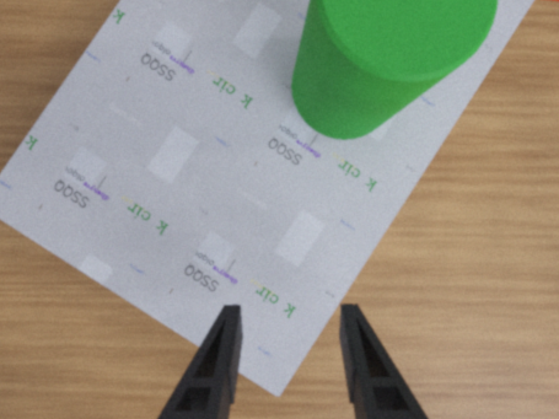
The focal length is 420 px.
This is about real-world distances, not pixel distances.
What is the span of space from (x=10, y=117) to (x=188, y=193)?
0.235 ft

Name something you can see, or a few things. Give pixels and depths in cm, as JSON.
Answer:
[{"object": "book", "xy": [222, 162], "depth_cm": 14.2}, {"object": "cylinder", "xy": [385, 43], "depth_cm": 8.0}]

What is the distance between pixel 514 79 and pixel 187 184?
0.422 feet

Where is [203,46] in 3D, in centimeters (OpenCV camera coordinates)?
(-2.6, -5.6, 14.2)

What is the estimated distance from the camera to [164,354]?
0.496 feet

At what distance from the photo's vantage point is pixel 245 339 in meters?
0.14

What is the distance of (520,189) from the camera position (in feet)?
0.52

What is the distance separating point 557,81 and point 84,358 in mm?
204

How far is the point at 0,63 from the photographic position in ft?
0.49

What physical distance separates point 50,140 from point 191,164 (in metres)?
0.05

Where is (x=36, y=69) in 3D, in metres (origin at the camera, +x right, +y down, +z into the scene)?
(-0.088, -0.050, 0.151)

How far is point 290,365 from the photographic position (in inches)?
5.60

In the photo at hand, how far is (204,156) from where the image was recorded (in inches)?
5.59

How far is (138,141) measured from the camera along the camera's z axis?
141 millimetres

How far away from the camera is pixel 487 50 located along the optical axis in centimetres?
14.7
